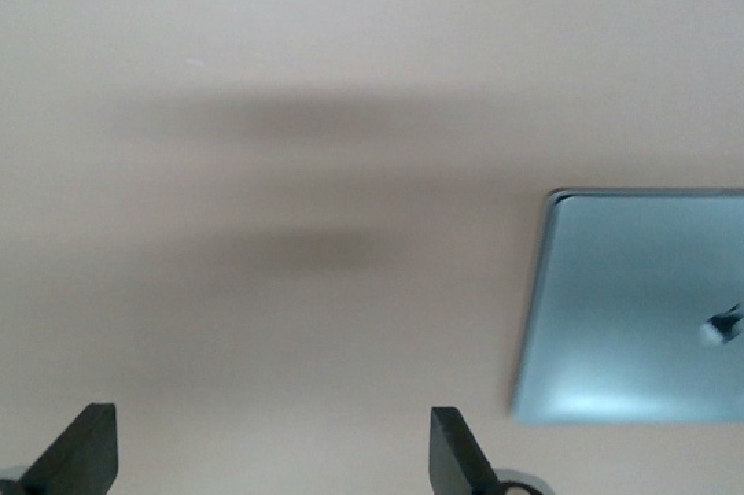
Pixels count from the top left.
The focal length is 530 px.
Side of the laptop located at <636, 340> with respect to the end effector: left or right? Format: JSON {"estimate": "right"}
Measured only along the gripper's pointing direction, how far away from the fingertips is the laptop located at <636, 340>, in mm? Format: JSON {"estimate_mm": 256}
